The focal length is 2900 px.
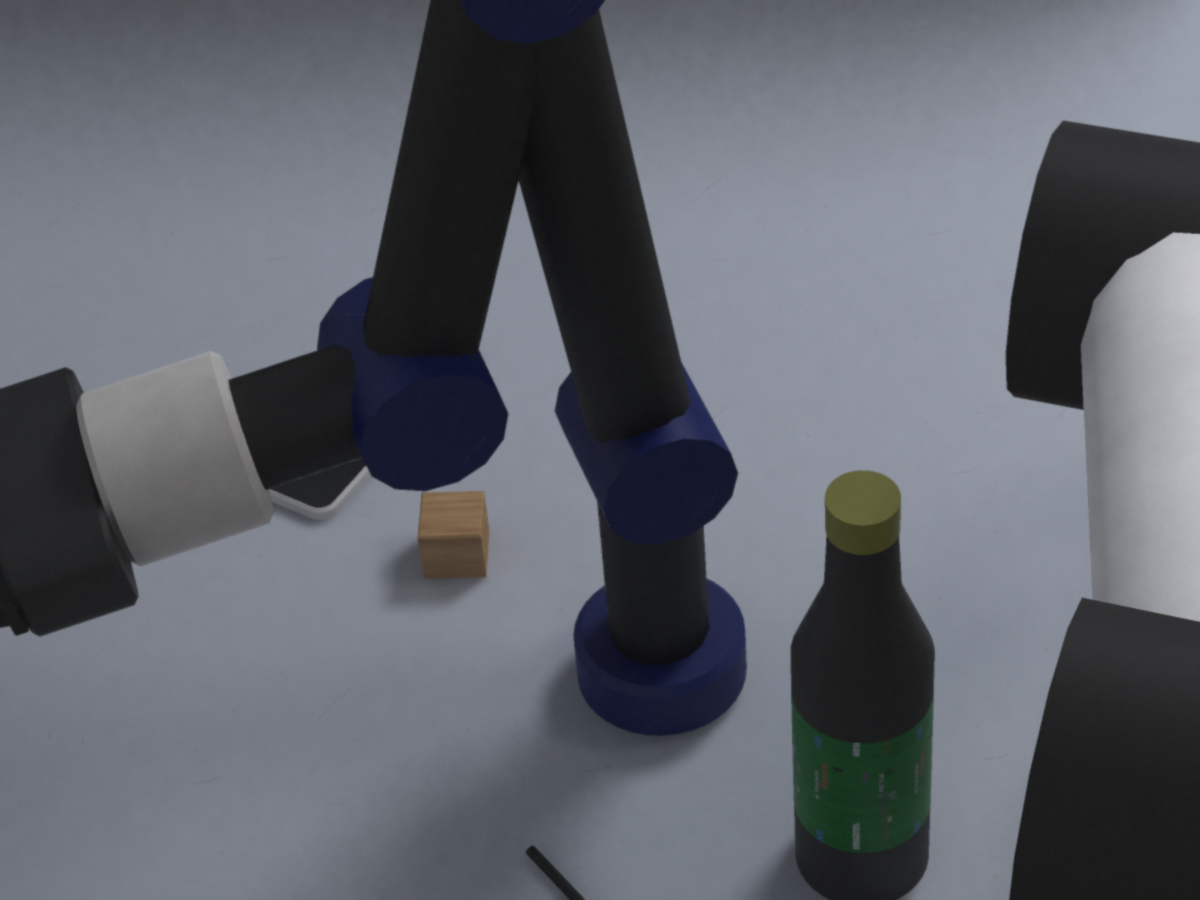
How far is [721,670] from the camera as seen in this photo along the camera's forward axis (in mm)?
1341

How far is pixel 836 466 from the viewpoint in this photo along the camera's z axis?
147.3 centimetres

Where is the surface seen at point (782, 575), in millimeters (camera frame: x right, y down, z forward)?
(90, 62, 1423)

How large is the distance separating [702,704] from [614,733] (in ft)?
0.153

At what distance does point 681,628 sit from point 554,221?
25.8cm

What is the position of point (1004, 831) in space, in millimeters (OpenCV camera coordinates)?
(182, 172, 1306)

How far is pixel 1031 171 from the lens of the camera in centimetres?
162.5

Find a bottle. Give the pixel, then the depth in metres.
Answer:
[862,707], 1.184 metres

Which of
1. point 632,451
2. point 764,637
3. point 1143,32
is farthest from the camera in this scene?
point 1143,32

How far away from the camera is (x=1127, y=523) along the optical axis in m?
0.924

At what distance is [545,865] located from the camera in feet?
4.273

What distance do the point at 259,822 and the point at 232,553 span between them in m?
0.172

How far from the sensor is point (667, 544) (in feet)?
4.219

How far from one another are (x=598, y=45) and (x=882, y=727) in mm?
308

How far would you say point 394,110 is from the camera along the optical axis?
170.0 centimetres

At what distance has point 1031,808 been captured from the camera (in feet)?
2.635

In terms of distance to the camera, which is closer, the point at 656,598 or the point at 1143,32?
the point at 656,598

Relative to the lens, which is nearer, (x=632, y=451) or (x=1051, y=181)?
(x=1051, y=181)
